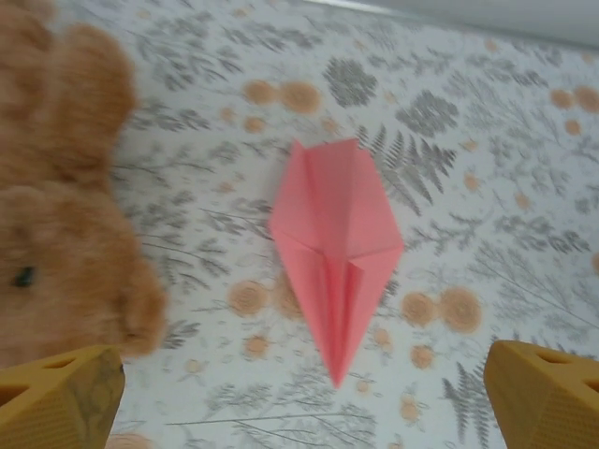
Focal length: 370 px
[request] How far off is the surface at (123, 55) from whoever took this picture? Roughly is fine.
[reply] I'd say 22 cm.
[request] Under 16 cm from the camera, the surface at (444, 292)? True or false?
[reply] False.
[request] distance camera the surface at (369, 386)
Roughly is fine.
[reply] About 29 cm.
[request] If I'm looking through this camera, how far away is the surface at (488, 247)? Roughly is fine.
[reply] The camera is 35 cm from the surface at (488, 247).
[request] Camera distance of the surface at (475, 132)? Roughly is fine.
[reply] 39 cm, roughly.
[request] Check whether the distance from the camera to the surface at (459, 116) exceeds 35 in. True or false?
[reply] False.
